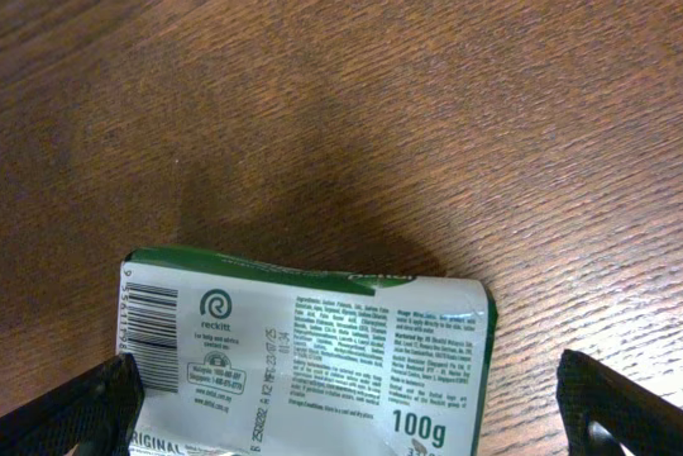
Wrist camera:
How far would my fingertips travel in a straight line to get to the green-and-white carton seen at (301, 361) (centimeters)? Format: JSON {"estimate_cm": 1}
